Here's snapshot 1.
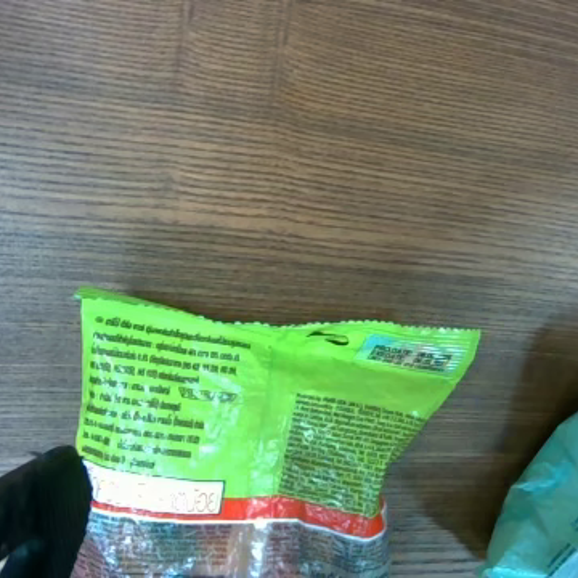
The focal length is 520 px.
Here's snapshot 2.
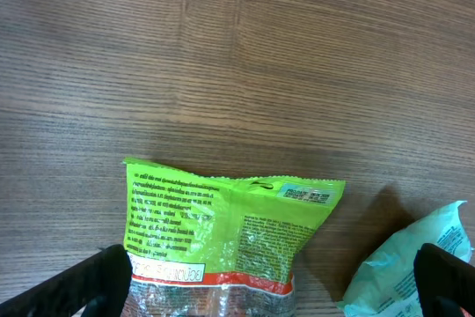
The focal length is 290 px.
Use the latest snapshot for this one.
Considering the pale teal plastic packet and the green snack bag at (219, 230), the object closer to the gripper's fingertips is the green snack bag.
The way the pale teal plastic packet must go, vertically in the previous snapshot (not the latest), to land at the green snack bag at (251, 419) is up.
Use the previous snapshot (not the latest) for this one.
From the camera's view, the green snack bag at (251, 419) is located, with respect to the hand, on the left.
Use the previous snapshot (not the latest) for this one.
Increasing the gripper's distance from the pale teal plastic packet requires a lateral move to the left.
